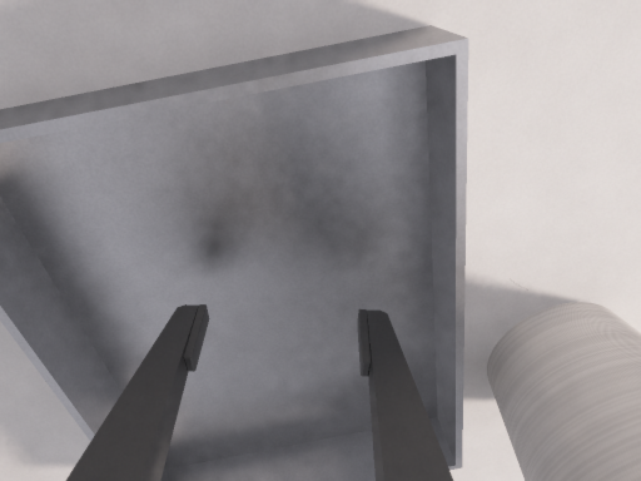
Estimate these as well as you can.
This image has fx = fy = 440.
3D dist the cup at column 571, row 393 to the tray at column 249, row 246 = 0.115 m
pixel column 545, row 187 distance to camera = 0.146 m
the tray at column 249, row 246 depth from viewpoint = 0.143 m
pixel column 203, row 259 distance from viewpoint = 0.144 m
